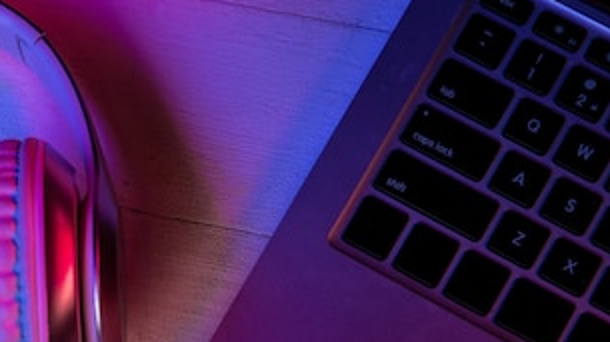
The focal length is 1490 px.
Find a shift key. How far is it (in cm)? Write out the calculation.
Pixel: (437, 195)
Endpoints: (381, 167), (489, 223)
Apparent size = √((489 - 381)² + (223 - 167)²) = 122 px
True size ≈ 4.1 cm
Depth = focal length · true size / apparent size = 1490 · 4.1 / 122 = 50.1 cm
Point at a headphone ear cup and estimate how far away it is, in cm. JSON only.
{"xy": [33, 281], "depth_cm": 43.7}
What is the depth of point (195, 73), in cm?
53.5
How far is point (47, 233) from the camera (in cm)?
43.9
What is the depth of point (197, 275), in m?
0.524
